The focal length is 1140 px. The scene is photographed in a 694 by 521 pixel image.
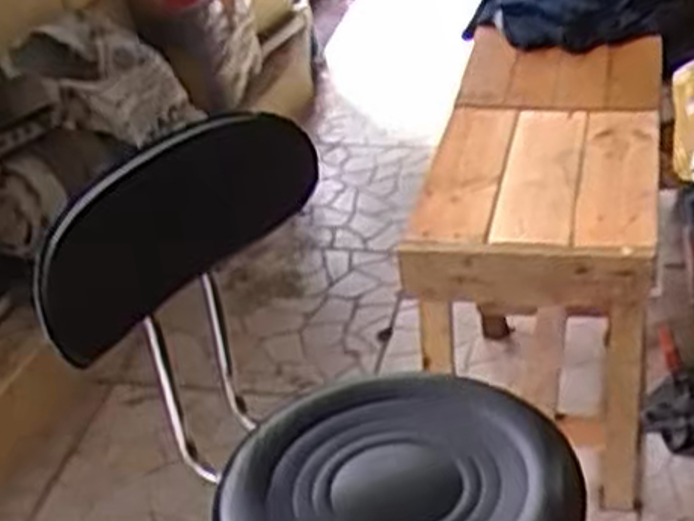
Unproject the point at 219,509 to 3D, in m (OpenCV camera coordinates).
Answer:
(-0.110, 0.216, 0.997)

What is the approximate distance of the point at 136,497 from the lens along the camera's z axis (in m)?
1.61

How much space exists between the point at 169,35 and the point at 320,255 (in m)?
0.52

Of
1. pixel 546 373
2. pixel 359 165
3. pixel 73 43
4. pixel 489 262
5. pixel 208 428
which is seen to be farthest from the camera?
pixel 359 165

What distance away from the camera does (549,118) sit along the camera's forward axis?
1.62m

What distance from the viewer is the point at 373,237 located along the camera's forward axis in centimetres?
214.7

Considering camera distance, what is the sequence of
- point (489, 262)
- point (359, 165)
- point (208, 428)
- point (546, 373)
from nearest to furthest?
point (489, 262) < point (546, 373) < point (208, 428) < point (359, 165)

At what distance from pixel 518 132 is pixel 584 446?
0.45m

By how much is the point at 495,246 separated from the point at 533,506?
0.42 meters

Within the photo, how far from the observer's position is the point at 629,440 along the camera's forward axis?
1.51 metres

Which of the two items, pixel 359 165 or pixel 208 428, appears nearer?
pixel 208 428

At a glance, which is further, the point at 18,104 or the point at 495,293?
the point at 18,104

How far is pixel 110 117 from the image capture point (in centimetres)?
188.5

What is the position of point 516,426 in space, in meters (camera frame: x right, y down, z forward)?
(0.154, 0.151, 1.024)

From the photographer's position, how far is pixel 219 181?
1093mm

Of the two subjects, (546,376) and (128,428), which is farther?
(128,428)

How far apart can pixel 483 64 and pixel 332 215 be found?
2.274 feet

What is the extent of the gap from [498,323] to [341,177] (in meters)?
0.66

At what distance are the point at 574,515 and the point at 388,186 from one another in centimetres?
144.2

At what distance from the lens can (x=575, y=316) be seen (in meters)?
1.82

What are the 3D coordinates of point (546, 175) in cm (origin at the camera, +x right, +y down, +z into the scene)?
(25.8, -10.9, 145.7)

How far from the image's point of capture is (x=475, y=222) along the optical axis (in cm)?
142.7

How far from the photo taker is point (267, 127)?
105.7 centimetres
